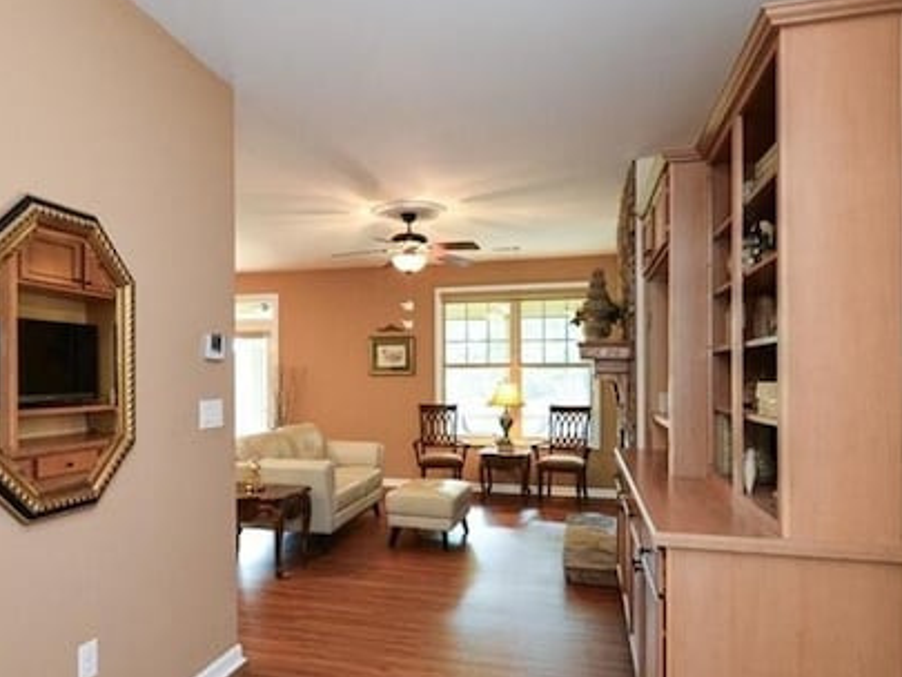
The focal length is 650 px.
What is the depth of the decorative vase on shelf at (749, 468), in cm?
226.6
